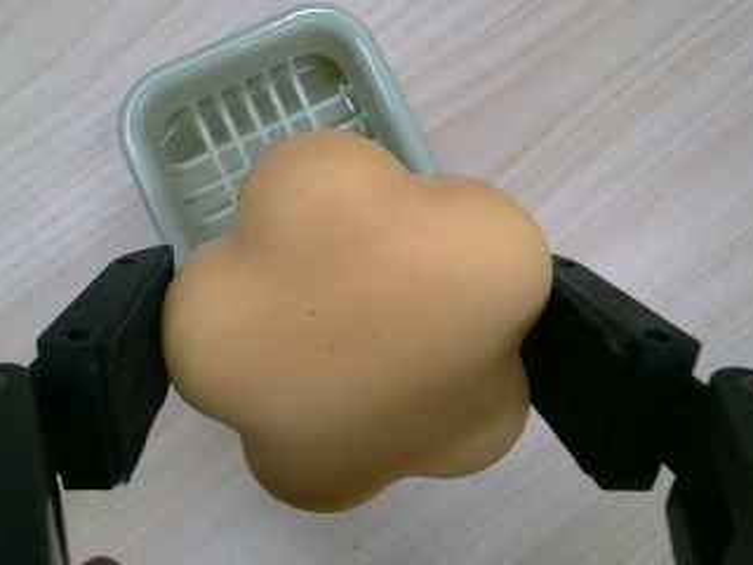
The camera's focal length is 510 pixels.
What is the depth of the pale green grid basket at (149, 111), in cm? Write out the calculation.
Physical span ≈ 8.6 cm
Opposite edges: (137, 182), (395, 77)
Span in pixels = √((395 - 137)² + (182 - 77)²) = 279 px
Distance = focal length · physical span / span in pixels = 510 · 8.6 / 279 = 15.7 cm
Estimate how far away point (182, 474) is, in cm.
18.1
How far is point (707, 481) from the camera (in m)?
0.065
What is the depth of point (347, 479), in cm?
8.5
